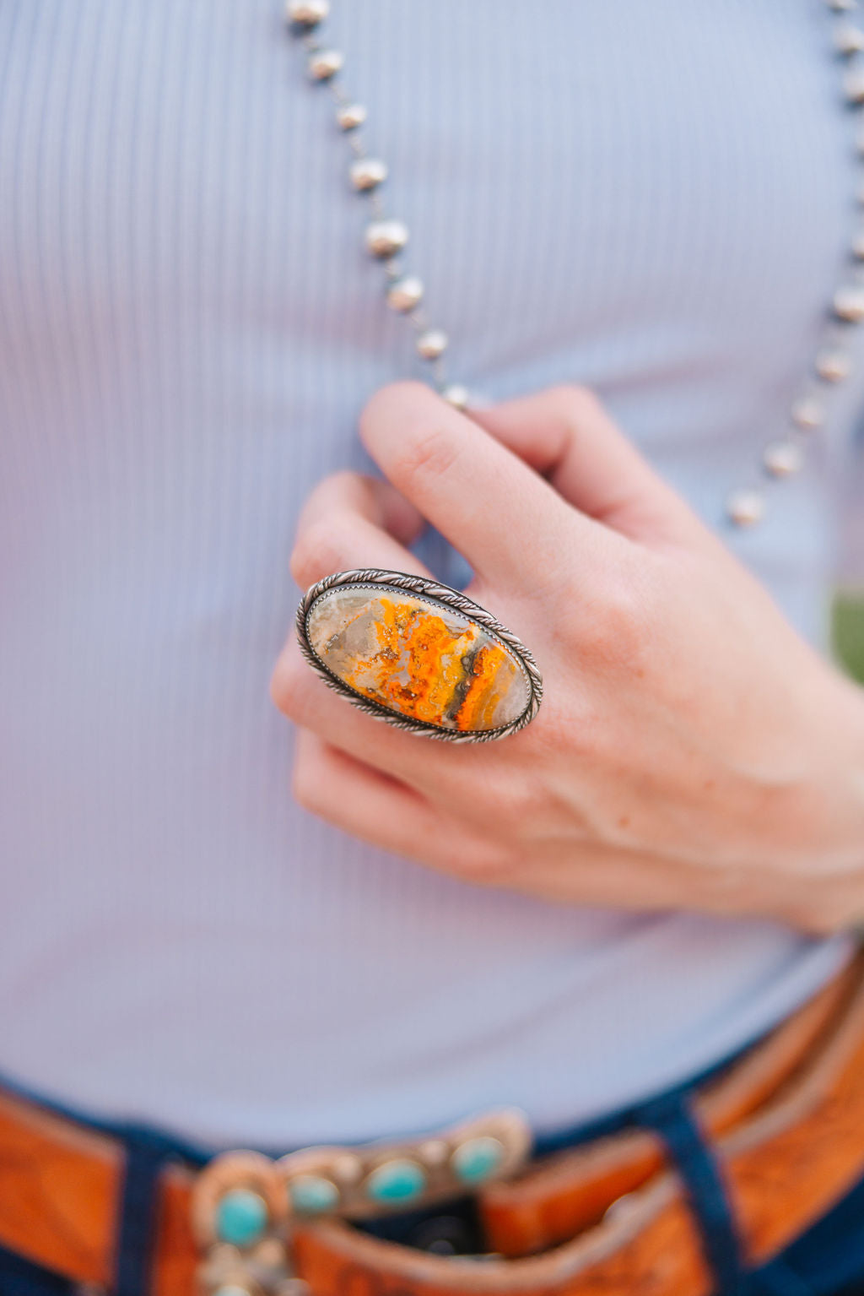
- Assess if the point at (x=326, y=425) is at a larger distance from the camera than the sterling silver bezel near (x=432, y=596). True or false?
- true
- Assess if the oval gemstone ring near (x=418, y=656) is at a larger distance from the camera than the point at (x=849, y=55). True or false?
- false
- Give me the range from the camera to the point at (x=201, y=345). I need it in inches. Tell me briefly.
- It's about 9.5 in away.
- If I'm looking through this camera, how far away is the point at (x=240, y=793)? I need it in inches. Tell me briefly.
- 10.6 in, roughly.
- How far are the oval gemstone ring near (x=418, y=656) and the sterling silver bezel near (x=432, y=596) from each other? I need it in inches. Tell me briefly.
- It's about 0.4 in.
